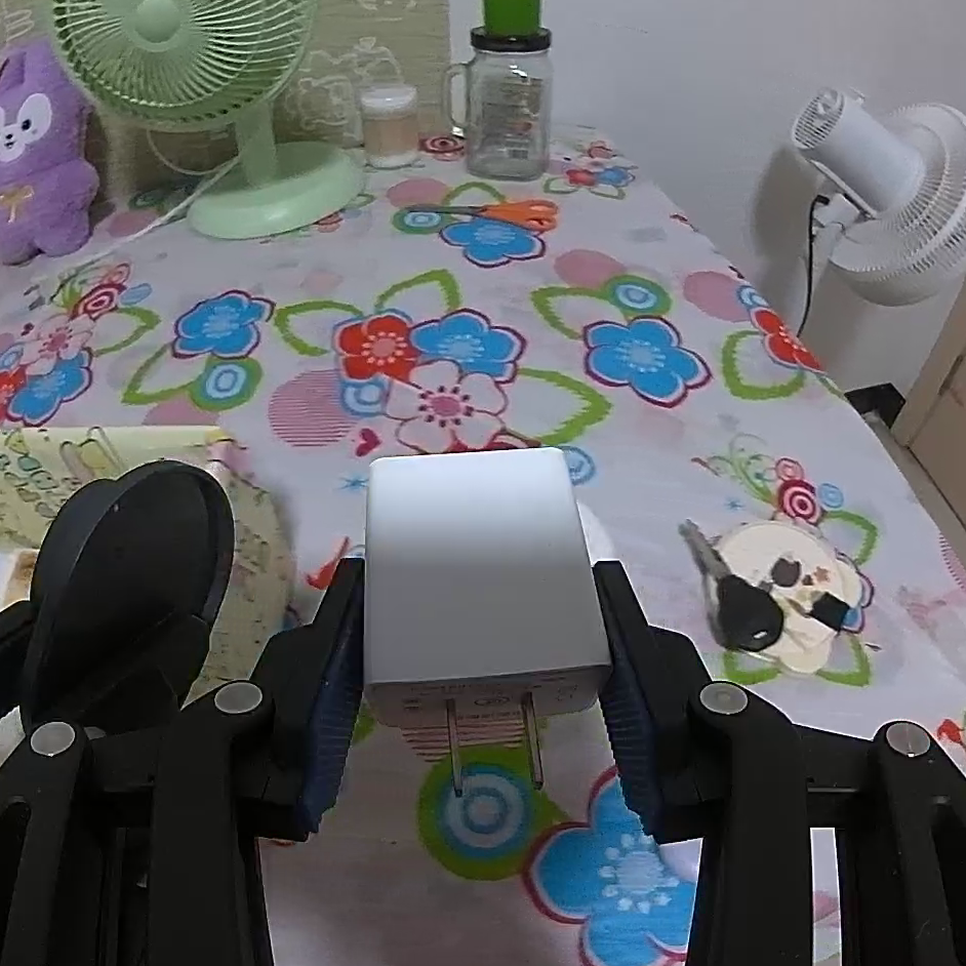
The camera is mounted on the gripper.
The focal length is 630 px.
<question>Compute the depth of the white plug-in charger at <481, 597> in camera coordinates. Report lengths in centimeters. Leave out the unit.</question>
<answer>9.8</answer>
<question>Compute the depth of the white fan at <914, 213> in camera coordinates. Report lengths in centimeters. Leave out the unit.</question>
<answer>58.5</answer>
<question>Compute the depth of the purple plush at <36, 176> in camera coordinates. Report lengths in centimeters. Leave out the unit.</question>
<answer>45.5</answer>
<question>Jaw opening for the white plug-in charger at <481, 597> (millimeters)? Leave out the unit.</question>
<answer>38</answer>
